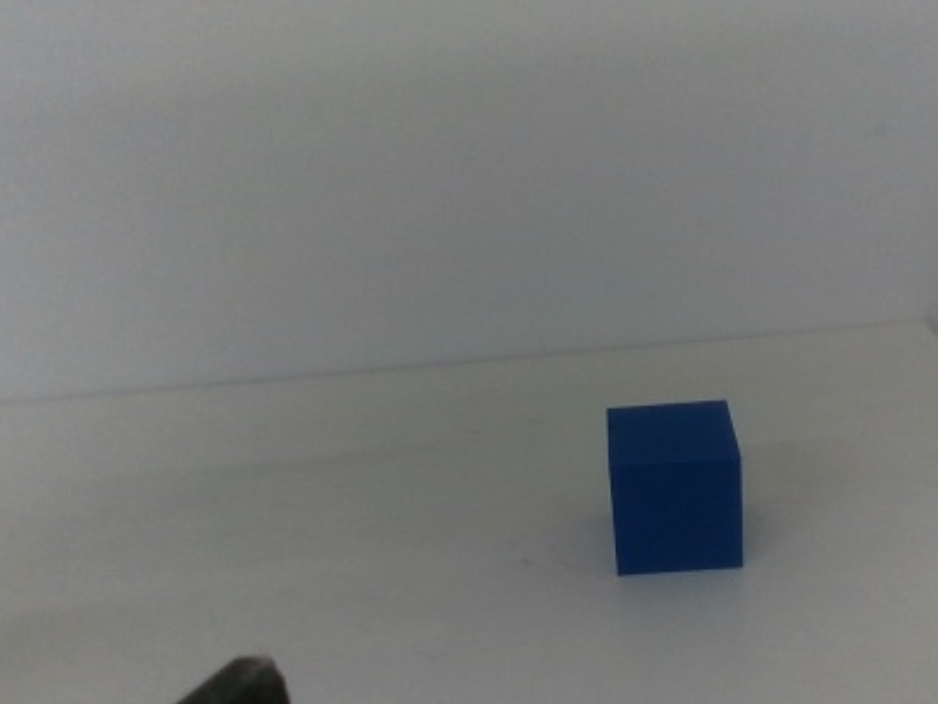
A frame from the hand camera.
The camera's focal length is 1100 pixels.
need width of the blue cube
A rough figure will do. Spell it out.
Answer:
five centimetres
